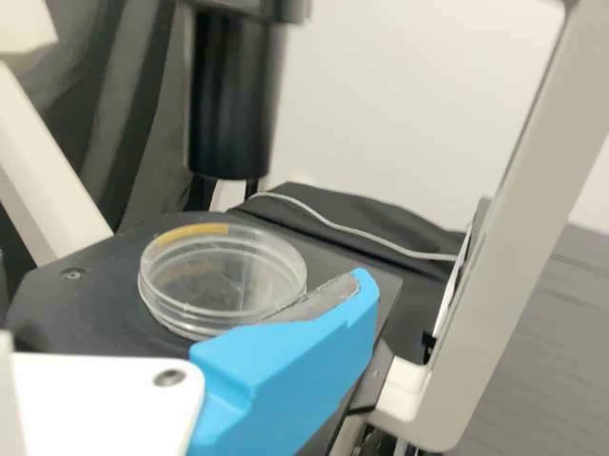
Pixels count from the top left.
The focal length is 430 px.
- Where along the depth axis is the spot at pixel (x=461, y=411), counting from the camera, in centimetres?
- ~16.3 cm
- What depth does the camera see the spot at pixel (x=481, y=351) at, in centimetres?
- ~15.2 cm
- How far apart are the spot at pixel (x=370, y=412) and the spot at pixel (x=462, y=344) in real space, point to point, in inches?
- ~1.9 in
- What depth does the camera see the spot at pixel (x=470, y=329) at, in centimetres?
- ~15.1 cm
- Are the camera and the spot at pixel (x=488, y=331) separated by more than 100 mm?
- Yes
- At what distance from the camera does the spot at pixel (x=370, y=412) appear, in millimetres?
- ~172 mm
